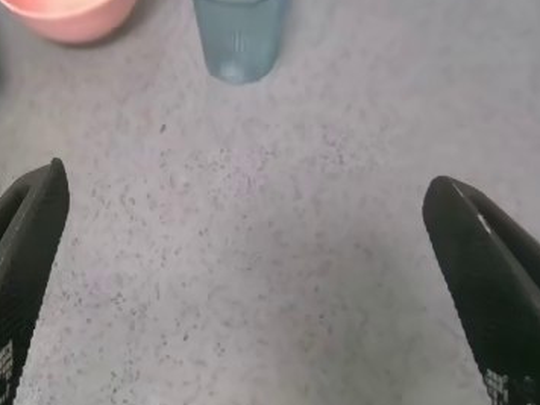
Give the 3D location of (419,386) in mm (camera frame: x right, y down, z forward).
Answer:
(108, 135, 375)

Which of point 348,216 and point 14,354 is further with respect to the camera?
point 348,216

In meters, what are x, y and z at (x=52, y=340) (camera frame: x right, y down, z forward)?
(-0.173, 0.110, 0.371)

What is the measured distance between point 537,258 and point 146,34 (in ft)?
1.592

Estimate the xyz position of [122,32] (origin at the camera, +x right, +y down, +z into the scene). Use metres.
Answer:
(-0.157, -0.180, 0.508)

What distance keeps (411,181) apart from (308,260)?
0.118 meters

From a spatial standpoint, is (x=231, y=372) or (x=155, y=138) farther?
(x=155, y=138)

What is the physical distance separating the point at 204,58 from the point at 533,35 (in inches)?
12.88

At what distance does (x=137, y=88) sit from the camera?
1.569ft

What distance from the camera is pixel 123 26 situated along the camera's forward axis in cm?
51.1

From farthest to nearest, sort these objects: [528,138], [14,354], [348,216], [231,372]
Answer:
[528,138] → [348,216] → [231,372] → [14,354]

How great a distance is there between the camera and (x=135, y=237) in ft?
1.351

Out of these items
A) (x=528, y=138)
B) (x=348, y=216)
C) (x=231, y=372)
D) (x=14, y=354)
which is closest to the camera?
(x=14, y=354)

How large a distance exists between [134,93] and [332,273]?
257mm

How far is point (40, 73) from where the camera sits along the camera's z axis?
0.481 meters

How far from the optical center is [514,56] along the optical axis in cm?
51.3

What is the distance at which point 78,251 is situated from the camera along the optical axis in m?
0.404

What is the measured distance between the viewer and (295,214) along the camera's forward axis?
0.429m

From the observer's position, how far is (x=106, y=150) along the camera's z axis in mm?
446

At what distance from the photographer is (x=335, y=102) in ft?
1.576

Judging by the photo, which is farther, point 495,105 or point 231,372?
point 495,105

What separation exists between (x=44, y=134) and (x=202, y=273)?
209mm

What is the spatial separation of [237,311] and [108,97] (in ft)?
0.807
